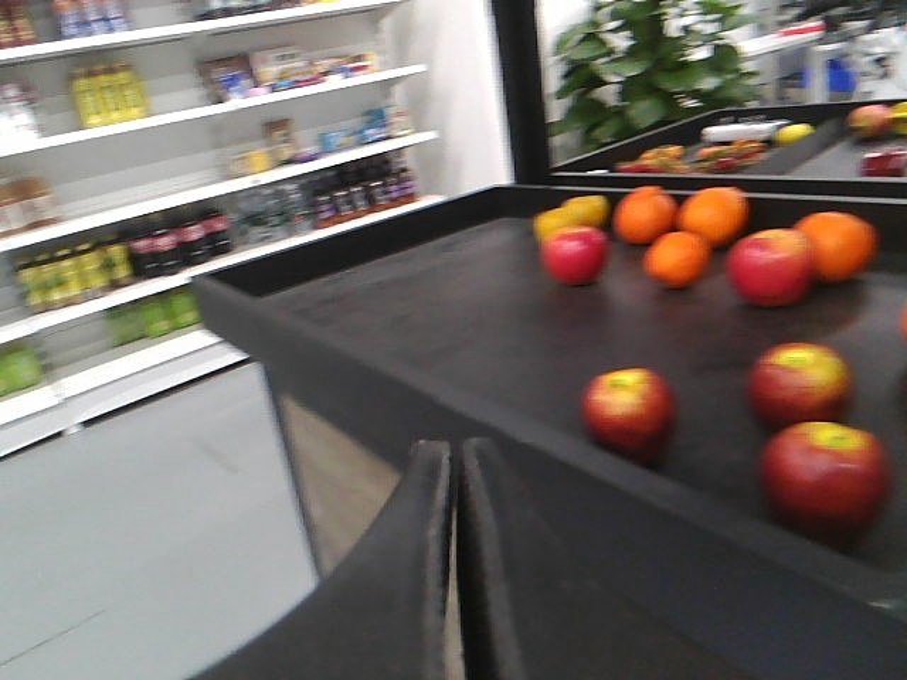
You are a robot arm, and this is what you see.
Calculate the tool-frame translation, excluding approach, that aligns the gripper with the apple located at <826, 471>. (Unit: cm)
right: 23.0 / down: 16.9
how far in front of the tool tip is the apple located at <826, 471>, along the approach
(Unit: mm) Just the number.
263
